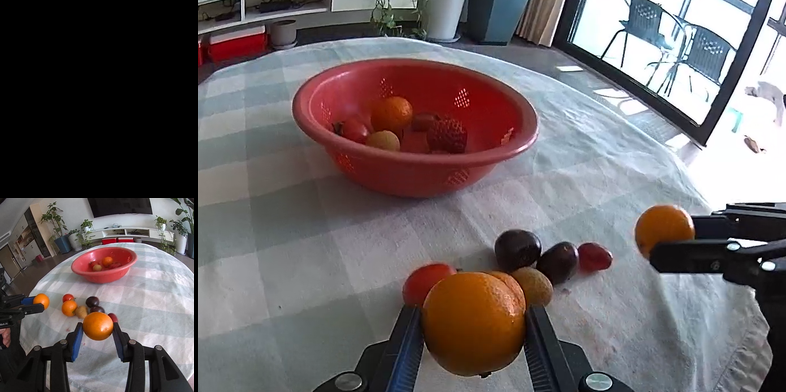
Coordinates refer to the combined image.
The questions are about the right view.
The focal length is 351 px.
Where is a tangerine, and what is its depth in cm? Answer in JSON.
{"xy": [392, 114], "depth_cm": 31.7}
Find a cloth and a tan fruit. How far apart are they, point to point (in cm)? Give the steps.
Cloth: at (229, 261), depth ≈ 19.2 cm
Tan fruit: at (535, 286), depth ≈ 21.5 cm
Gap across the image ≈ 20.2 cm
Depth gap = 21.5 - 19.2 = 2.3 cm
Straight-line distance = √(gap across the image² + depth gap²) = √(20.2² + 2.3²) = 20.3 cm
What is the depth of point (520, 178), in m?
0.32
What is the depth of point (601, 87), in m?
2.31
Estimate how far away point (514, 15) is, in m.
2.29
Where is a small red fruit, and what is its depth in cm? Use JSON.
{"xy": [594, 256], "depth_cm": 25.5}
